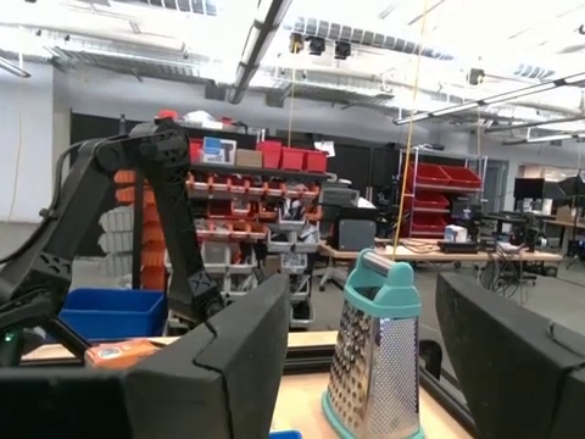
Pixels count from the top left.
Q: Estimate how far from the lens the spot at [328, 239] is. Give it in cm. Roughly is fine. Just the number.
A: 250
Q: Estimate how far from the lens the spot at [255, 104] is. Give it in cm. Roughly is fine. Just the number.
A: 547
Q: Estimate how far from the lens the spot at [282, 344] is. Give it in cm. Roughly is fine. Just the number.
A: 9
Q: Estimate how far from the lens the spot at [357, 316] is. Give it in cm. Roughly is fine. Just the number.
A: 53
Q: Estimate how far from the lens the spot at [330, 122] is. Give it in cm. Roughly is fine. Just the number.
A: 549
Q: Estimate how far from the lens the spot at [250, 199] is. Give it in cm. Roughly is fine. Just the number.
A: 233
